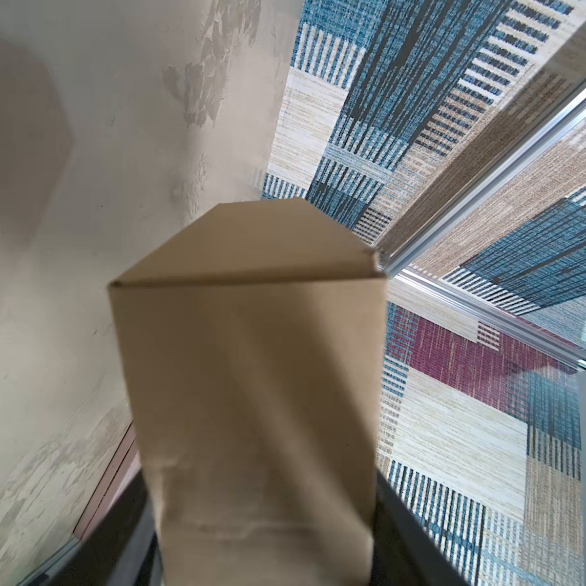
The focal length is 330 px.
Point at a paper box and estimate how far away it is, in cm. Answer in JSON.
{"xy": [273, 469], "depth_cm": 6.5}
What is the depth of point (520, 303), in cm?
78.2
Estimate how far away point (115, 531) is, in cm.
6.6
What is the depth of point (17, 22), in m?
0.112
